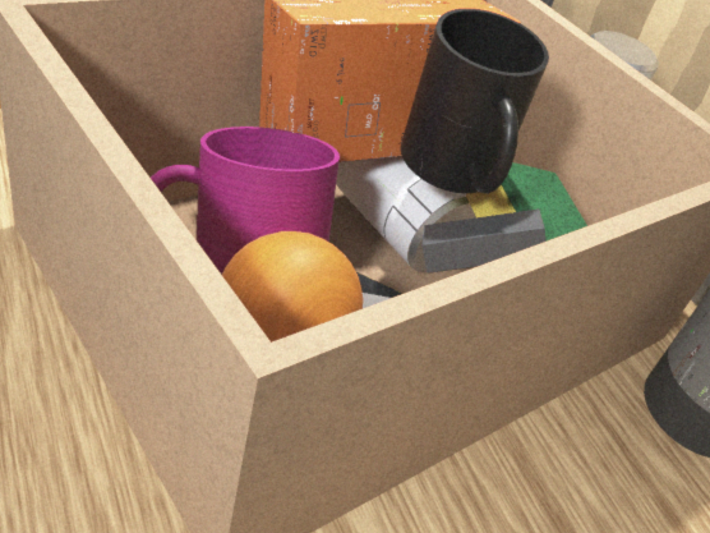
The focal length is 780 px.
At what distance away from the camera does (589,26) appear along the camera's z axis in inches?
40.74

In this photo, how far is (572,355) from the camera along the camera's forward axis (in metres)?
0.508

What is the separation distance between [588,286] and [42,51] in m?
0.321

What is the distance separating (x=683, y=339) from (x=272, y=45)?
347 millimetres

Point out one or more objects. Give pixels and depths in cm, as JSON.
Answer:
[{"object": "block", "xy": [480, 239], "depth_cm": 47.9}, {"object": "mug", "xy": [473, 100], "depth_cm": 46.5}]

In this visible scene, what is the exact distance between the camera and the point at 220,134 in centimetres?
50.8

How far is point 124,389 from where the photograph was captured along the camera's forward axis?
456mm

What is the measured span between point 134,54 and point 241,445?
0.968ft

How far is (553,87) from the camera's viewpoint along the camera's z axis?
2.075ft

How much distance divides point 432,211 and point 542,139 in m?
0.153

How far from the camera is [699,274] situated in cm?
55.7

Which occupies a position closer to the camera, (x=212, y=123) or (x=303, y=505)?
(x=303, y=505)

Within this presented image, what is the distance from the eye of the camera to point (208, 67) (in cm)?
55.5

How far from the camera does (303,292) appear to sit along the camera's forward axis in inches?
16.17

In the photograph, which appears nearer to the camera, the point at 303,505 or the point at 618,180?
the point at 303,505

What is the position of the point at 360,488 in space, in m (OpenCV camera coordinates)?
(0.003, 0.125, 0.441)

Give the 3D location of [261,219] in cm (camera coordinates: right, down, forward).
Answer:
(-5.5, -2.8, 46.6)
